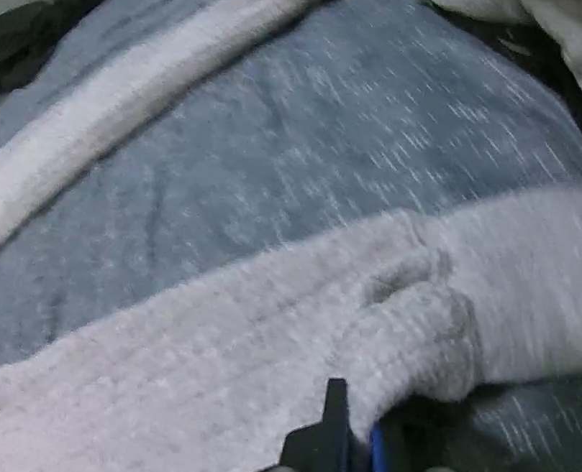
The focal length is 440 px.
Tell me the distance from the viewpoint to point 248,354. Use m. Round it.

0.17 meters

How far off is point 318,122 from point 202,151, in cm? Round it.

8 centimeters

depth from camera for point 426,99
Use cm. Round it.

23 centimeters

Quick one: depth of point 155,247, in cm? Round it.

26 centimeters

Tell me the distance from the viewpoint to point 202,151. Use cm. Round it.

29 centimeters

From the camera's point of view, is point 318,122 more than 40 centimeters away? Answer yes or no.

no

